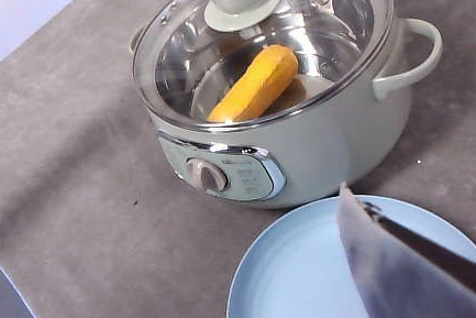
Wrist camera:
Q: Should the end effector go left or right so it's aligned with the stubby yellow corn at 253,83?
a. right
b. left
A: a
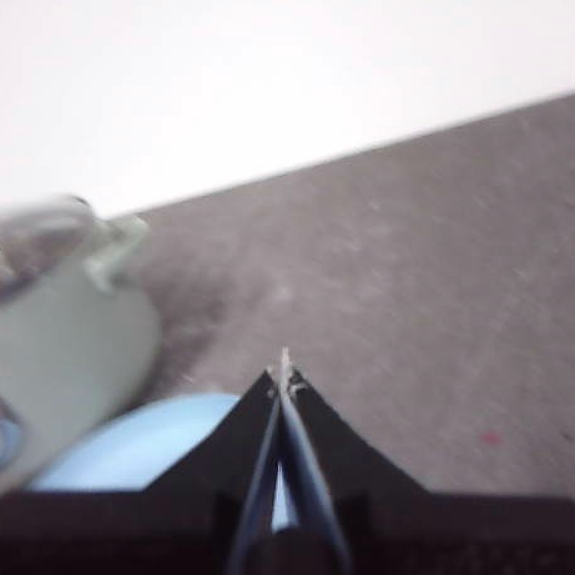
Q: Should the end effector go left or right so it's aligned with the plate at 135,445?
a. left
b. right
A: a
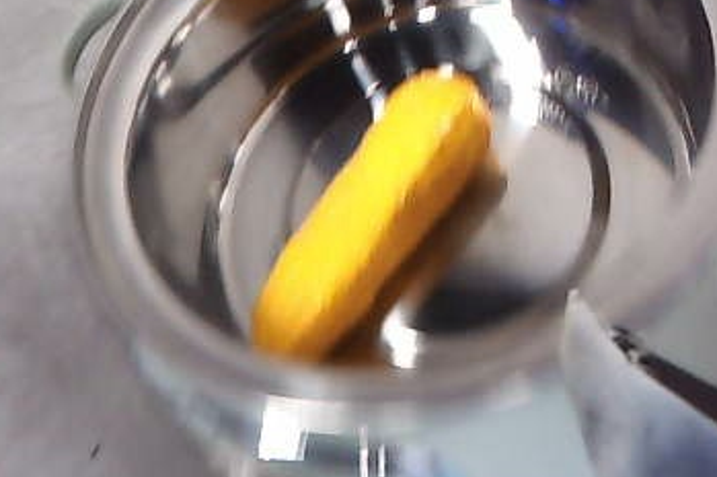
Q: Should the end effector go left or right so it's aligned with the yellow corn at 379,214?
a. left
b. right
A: b
